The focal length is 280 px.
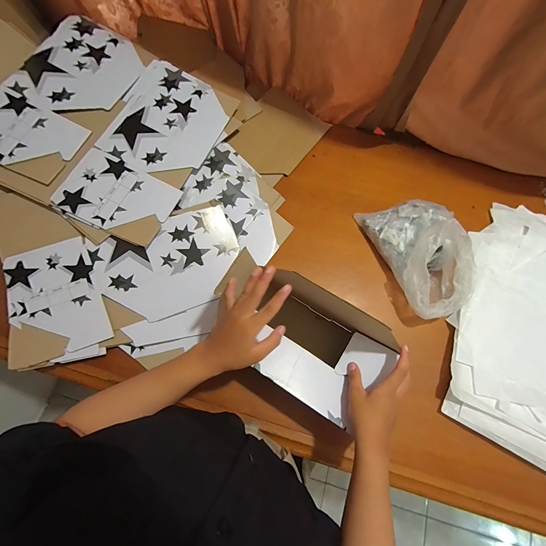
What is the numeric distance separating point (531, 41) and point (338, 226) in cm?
45.3

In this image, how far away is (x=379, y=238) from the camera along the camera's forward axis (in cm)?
60.7

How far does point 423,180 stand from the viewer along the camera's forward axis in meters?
0.71

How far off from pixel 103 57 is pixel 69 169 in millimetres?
301

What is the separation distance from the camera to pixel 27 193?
1.747ft

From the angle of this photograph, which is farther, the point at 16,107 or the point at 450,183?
the point at 450,183

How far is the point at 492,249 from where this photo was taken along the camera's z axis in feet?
2.01

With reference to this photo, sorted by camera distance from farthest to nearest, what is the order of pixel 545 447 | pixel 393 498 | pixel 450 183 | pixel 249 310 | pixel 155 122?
pixel 393 498
pixel 450 183
pixel 155 122
pixel 545 447
pixel 249 310

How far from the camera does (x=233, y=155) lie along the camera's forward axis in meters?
0.65

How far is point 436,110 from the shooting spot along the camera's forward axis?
0.65 metres

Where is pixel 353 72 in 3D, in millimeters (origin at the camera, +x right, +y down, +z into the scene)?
(173, -434, 603)

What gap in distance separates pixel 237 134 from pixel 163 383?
57.8 cm

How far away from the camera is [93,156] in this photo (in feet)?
1.86

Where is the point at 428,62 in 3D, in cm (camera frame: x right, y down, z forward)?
(28.8, -39.0, 51.4)

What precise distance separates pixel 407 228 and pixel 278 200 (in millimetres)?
289

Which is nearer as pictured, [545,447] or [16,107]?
[545,447]

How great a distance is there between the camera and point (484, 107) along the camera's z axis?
62.1 cm

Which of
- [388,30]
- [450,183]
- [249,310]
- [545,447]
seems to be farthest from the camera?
[450,183]

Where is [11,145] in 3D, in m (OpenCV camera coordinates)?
(-0.504, -0.245, 0.537)

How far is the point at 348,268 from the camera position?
61.8 centimetres

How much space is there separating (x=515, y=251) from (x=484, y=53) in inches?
15.88

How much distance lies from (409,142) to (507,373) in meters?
0.60

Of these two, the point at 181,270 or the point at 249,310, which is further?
the point at 181,270
